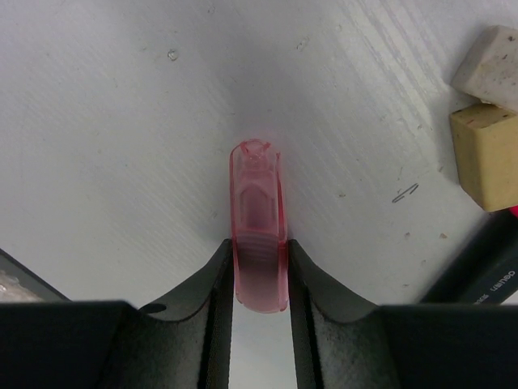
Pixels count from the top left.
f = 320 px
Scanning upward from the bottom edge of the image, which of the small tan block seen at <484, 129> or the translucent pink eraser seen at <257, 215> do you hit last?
the small tan block
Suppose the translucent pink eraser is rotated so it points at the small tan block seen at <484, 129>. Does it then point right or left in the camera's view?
right
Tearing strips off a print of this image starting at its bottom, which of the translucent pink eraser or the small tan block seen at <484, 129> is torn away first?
the translucent pink eraser
